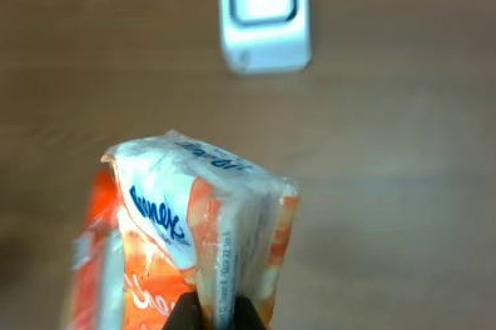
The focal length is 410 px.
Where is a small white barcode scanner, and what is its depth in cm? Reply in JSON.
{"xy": [264, 9], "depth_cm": 40.7}
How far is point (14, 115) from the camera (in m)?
0.553
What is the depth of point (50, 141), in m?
0.529
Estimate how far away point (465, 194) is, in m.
0.394
